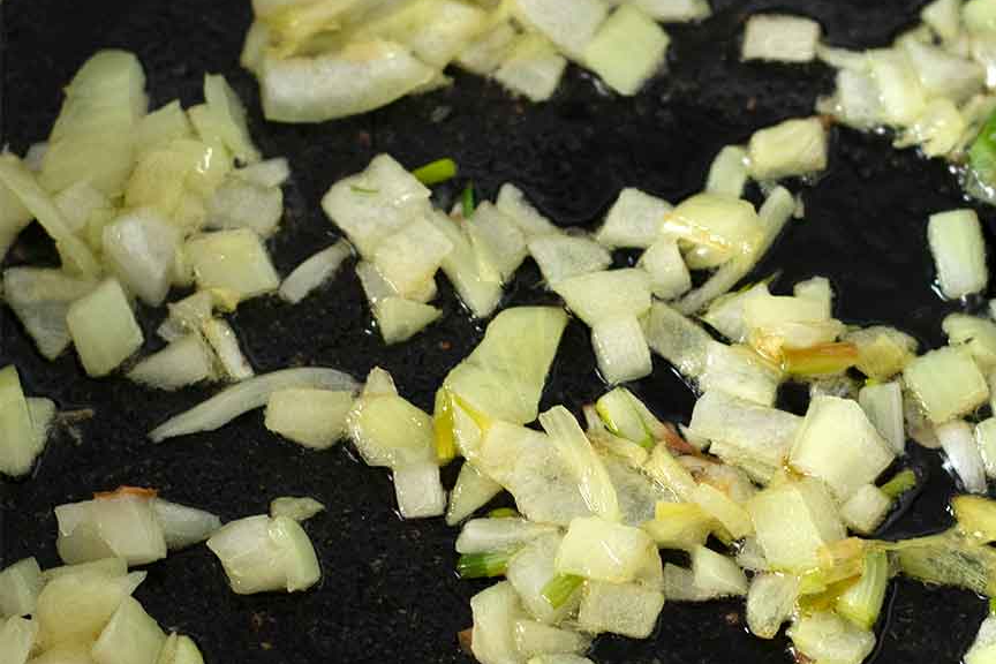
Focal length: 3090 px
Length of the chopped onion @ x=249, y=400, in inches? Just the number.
1.0
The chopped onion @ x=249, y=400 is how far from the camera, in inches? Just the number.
15.0
